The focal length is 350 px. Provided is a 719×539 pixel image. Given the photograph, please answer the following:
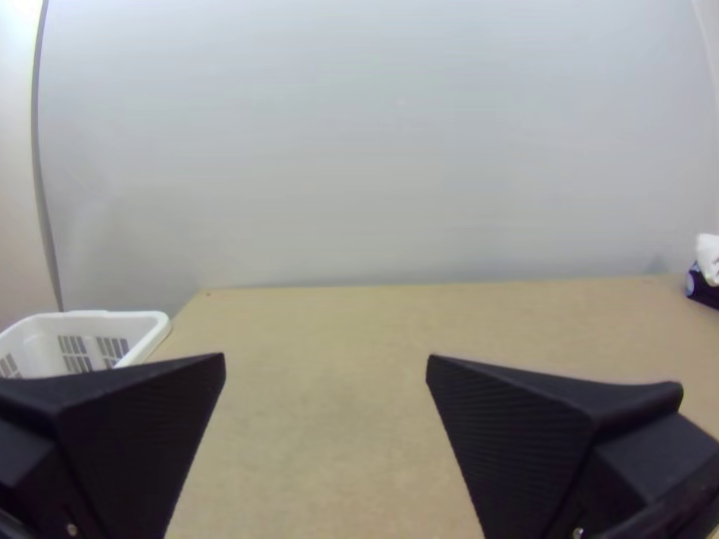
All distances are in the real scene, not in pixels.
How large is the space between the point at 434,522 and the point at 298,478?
0.09 meters

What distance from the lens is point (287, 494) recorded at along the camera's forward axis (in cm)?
18.0

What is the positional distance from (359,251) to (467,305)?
216mm

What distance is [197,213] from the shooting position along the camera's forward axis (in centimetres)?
53.3

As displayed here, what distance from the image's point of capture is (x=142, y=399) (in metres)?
0.06

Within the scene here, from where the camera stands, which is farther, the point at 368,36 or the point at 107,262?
the point at 107,262

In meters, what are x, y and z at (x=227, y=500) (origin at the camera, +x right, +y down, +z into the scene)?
(-0.079, 0.145, 0.168)

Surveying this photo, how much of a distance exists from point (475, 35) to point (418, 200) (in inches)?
12.60

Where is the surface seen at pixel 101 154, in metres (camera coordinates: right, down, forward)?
(-0.467, -0.218, 0.477)

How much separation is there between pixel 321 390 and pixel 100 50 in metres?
0.69

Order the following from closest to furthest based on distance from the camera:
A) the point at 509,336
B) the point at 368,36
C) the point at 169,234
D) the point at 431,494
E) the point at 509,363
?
the point at 431,494 < the point at 509,363 < the point at 509,336 < the point at 368,36 < the point at 169,234

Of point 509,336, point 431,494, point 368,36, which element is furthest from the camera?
point 368,36

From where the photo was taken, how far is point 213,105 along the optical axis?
1.569ft

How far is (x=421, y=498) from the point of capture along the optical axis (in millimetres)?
179

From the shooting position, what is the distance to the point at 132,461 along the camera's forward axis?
5.0 cm

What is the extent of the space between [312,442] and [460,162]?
0.49 meters

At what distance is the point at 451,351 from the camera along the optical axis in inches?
13.31

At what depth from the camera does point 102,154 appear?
477 millimetres

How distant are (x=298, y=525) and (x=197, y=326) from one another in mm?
281

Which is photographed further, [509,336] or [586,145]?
[586,145]

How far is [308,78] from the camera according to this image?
1.575 ft

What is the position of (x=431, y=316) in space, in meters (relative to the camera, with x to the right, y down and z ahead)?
(0.089, 0.057, 0.414)

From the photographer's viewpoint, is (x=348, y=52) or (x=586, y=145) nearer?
(x=348, y=52)
